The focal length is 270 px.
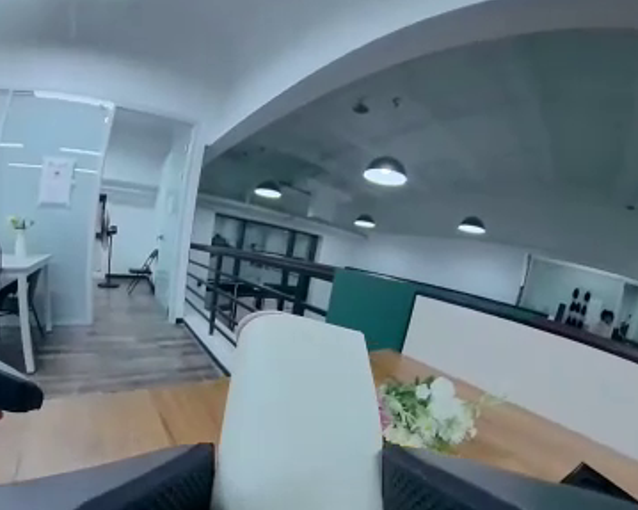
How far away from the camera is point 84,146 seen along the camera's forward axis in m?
2.14

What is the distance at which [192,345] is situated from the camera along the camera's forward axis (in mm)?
2311

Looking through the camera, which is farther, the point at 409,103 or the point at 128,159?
the point at 128,159

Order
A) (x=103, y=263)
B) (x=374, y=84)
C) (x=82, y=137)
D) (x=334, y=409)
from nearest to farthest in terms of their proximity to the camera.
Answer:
(x=334, y=409)
(x=82, y=137)
(x=374, y=84)
(x=103, y=263)

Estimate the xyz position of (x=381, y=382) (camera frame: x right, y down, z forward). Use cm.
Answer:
(15.2, 29.6, 58.0)

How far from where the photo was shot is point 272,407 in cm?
8.3

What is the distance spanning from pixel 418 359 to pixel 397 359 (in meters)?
0.08

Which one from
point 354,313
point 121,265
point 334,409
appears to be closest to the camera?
point 334,409

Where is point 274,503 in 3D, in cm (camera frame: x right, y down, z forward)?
(-1.2, 7.4, 5.9)

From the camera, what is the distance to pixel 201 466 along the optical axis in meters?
0.06

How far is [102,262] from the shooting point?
391.8cm

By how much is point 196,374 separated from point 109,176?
13.709 ft

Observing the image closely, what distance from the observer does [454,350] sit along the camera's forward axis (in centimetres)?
70.8

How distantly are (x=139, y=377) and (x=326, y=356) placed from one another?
2071 mm

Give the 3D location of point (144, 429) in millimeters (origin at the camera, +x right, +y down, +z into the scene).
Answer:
(-243, 233, 276)

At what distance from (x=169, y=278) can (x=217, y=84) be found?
2.37 meters

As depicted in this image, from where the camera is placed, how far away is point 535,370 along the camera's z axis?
0.54m

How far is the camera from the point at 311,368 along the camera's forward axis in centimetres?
9.8

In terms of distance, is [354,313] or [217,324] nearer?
[354,313]

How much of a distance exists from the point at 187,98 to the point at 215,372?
2911mm

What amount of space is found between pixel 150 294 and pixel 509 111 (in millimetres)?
5750

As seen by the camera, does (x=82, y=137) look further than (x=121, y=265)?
No

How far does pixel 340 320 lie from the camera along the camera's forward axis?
1.13 m
